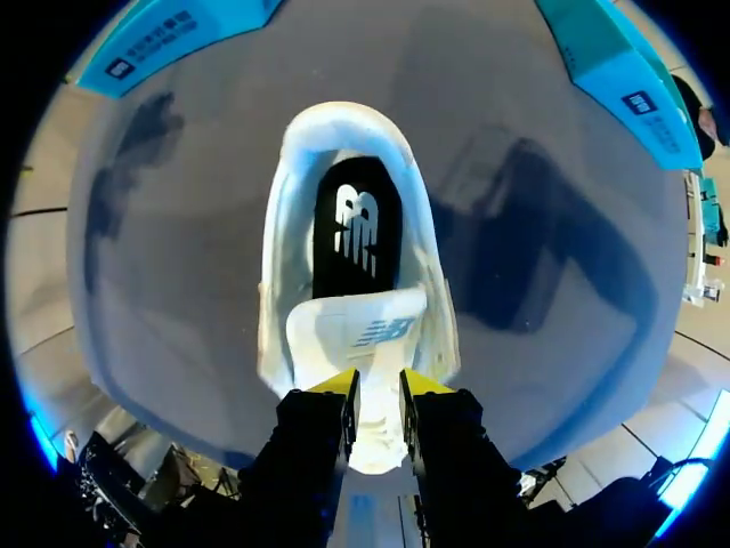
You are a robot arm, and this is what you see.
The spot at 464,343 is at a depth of 218 millimeters.
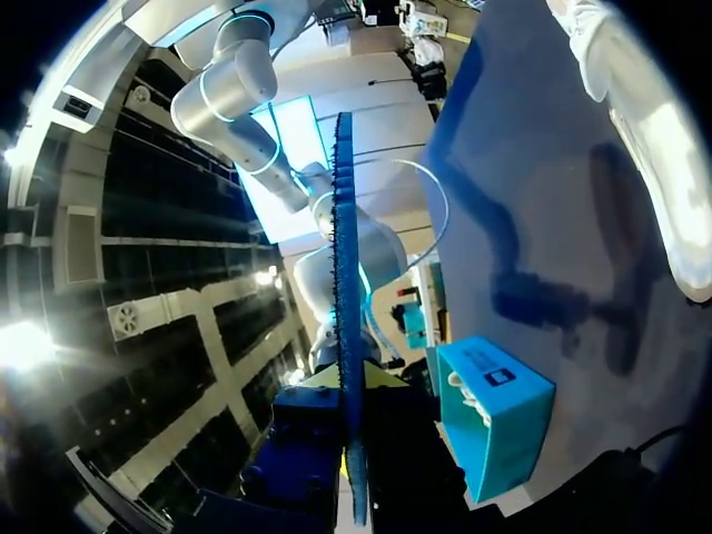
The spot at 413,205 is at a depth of 2121 millimeters.
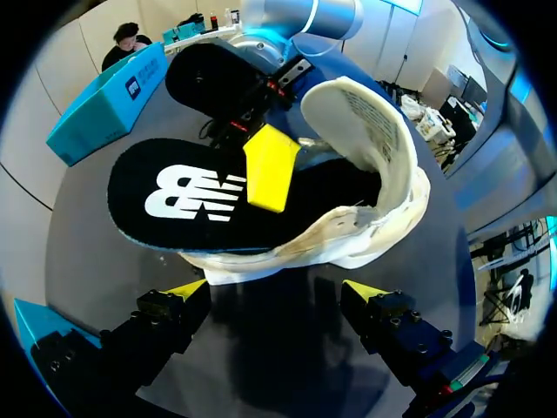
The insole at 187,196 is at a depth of 72 millimeters.
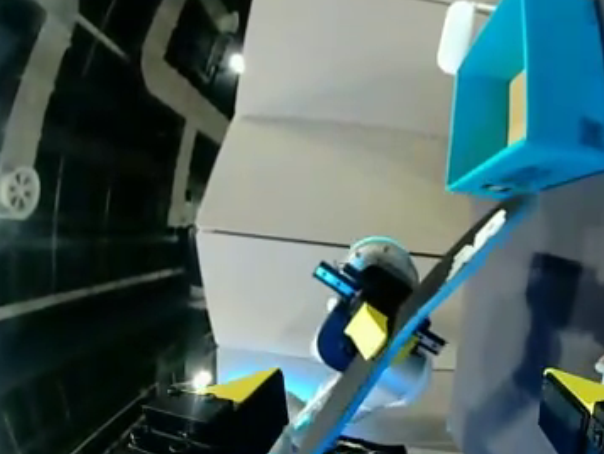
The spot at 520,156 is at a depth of 393 millimeters.
